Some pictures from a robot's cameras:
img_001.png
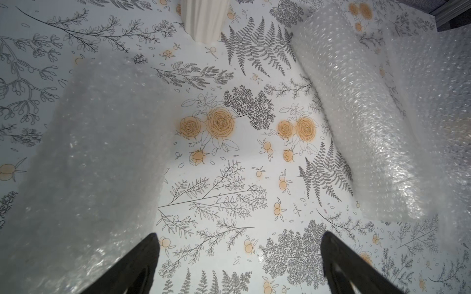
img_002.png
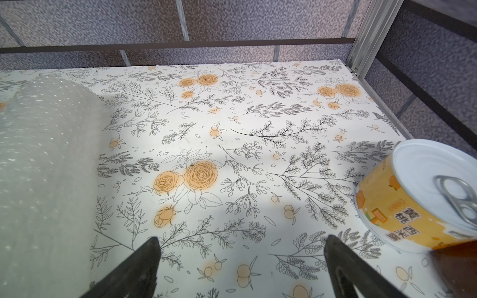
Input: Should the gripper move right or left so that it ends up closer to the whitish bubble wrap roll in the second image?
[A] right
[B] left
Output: B
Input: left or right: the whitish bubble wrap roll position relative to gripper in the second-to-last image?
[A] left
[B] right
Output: B
